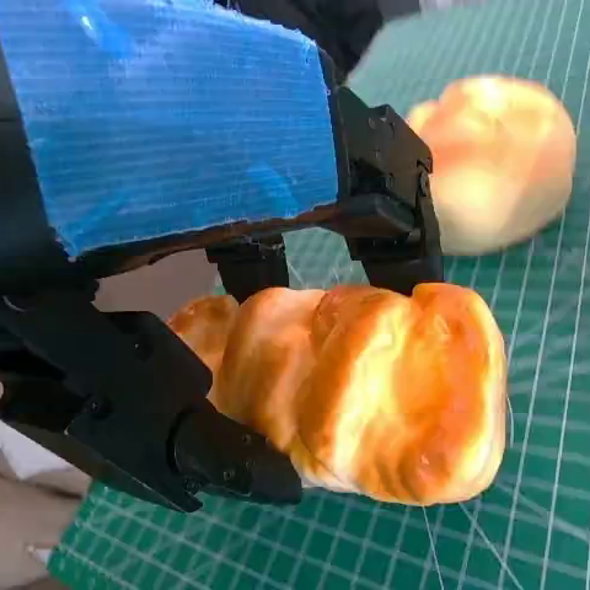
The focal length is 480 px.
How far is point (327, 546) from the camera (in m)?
0.144
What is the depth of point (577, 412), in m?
0.140
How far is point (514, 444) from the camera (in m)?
0.141
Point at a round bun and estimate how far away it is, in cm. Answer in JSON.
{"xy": [498, 134], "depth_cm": 16.9}
